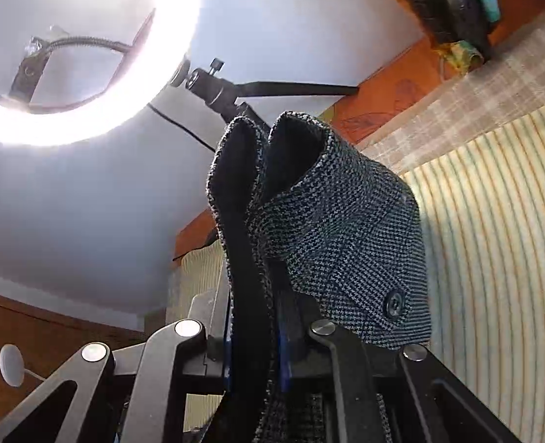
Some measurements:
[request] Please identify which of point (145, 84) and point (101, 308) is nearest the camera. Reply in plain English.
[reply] Point (145, 84), by the look of it.
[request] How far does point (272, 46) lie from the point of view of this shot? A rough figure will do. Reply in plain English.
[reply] It's roughly 26 cm from the lens.
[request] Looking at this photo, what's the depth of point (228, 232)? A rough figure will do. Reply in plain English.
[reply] I'd say 9 cm.
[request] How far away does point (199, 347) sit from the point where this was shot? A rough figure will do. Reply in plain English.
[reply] 8 cm or so.
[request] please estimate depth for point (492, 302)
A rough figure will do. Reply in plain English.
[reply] Its depth is about 16 cm.
